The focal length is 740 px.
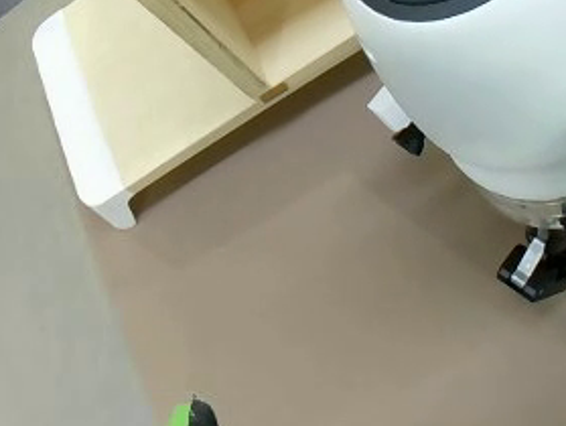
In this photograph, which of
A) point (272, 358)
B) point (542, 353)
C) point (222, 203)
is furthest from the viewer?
point (222, 203)

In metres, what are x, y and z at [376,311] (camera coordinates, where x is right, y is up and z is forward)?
(0.067, -0.072, 0.527)

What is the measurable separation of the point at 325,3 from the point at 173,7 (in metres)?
0.156

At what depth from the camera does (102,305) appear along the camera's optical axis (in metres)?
1.556

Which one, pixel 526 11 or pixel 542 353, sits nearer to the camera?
pixel 526 11

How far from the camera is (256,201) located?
0.580 metres

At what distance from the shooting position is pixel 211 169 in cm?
60.1

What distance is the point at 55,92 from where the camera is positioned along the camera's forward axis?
1.984 feet

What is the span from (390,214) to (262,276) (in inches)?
4.34

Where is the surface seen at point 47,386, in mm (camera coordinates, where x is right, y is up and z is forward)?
(-535, -391, 1580)

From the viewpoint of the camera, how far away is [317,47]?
50.5 centimetres

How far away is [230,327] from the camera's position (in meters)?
0.567

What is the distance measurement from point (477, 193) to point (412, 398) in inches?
6.06

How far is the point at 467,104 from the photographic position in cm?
21.1

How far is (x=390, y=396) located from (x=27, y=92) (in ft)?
4.944

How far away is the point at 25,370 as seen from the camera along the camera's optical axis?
1.612 m

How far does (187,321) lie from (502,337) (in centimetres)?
24.6

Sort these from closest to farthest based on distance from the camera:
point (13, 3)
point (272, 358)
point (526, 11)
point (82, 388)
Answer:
point (526, 11)
point (272, 358)
point (82, 388)
point (13, 3)

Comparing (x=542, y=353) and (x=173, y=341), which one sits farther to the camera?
(x=173, y=341)

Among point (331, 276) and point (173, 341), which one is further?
point (173, 341)

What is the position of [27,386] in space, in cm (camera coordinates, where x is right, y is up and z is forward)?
(-59.3, -40.0, 160.2)

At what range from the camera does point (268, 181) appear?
57.9 cm

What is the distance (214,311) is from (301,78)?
19.5 centimetres
